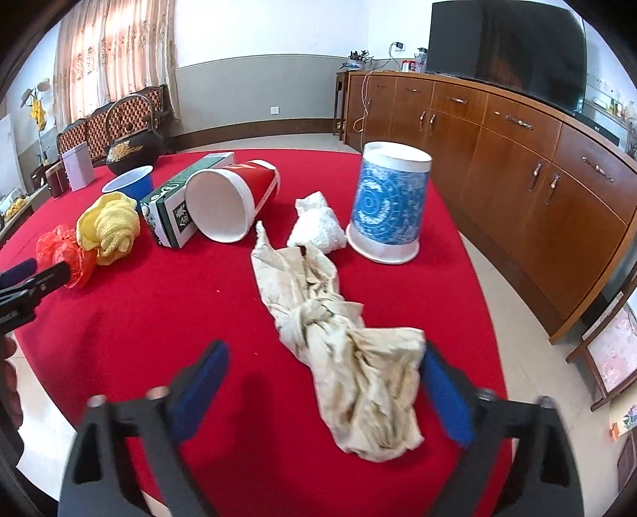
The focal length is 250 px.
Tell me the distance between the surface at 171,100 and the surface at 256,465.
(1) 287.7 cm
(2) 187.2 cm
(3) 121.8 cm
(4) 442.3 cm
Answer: 1
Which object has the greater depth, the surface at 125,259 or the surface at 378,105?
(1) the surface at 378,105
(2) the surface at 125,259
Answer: 1
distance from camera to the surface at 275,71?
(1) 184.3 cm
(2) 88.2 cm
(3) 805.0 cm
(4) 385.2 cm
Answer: 1
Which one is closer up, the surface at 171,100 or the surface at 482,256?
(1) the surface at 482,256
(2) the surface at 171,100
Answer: 1
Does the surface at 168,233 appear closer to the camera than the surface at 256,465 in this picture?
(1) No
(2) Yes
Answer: 1
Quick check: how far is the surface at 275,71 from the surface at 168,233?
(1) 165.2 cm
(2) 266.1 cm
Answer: 2
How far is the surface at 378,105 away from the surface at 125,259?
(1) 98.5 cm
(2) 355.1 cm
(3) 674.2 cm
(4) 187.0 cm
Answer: 4
